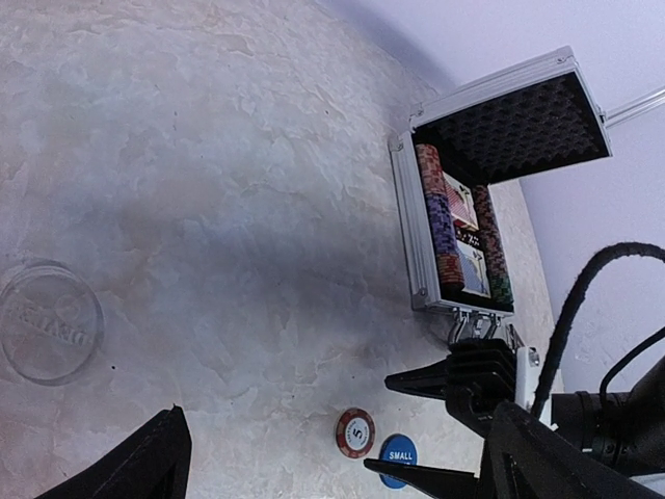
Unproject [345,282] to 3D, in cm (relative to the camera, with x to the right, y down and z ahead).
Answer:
(1.0, 2.6, 30.5)

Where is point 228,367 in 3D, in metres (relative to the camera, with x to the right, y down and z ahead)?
(-0.065, 0.072, 0.212)

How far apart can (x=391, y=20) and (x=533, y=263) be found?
565 millimetres

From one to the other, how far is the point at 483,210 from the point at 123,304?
45.8 centimetres

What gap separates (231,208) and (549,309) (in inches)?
29.04

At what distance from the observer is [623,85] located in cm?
61.6

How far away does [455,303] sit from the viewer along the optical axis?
0.35 m

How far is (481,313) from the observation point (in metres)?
0.40

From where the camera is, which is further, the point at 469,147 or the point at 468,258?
the point at 469,147

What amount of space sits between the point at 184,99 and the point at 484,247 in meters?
0.40

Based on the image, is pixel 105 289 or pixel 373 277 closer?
pixel 105 289

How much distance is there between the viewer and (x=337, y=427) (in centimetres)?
25.0

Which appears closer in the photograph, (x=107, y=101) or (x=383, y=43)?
(x=107, y=101)

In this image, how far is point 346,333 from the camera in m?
0.29

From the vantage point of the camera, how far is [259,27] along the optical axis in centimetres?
33.9

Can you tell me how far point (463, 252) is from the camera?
0.42 meters

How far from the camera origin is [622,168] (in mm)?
698
